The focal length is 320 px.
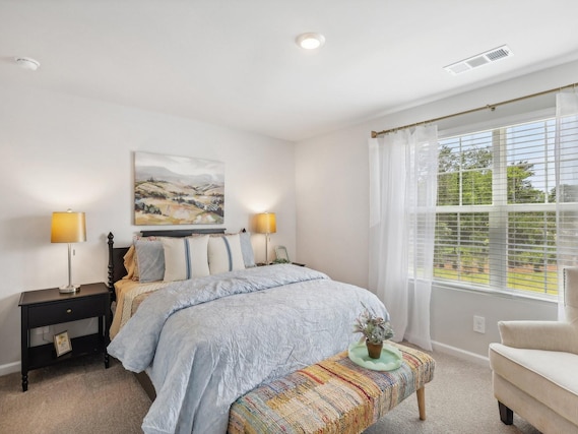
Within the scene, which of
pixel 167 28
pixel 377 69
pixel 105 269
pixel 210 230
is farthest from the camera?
pixel 210 230

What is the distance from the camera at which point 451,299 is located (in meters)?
3.03

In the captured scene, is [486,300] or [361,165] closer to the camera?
[486,300]

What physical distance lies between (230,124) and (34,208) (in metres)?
2.18

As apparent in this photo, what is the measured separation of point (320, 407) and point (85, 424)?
1.57m

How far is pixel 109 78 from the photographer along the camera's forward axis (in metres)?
2.60

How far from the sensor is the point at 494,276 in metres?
2.81

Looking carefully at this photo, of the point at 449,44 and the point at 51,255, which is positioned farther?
the point at 51,255

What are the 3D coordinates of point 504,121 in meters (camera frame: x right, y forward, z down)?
(1.82, 2.70, -0.81)

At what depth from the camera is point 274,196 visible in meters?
4.51

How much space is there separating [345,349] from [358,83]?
2.17m

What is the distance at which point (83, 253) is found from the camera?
119 inches

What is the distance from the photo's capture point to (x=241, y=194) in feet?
13.7

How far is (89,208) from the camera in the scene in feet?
10.0

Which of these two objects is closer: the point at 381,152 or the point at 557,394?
the point at 557,394

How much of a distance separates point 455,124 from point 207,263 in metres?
2.73

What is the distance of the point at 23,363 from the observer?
7.75ft

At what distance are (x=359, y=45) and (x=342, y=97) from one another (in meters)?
0.94

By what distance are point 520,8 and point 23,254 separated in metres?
4.01

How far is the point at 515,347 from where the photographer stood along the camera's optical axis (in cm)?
203

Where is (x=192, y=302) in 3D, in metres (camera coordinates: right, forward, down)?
(-0.65, 2.11, 0.57)

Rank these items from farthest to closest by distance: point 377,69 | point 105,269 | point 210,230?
point 210,230 > point 105,269 > point 377,69

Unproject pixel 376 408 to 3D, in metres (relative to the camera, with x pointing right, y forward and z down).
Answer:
(0.46, 1.66, 1.00)
